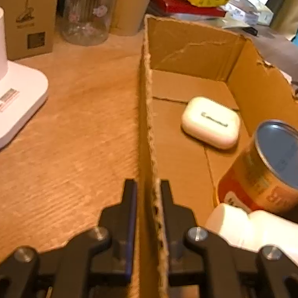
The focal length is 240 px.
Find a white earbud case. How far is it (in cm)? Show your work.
Pixel: (210, 121)
Endpoints: (184, 110), (239, 136)
Size in pixels = sqrt((239 - 184)^2 + (136 - 110)^2) = 61 px
Physical size ≈ 5.3 cm
Distance = focal length * physical size / size in pixels = 240 * 5.3 / 61 = 20.9 cm
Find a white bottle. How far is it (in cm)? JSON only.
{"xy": [269, 237], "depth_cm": 9.7}
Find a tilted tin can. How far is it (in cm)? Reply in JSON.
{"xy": [273, 168], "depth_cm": 11.5}
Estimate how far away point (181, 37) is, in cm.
24.9
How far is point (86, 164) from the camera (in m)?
0.166
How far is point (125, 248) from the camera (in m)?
0.072
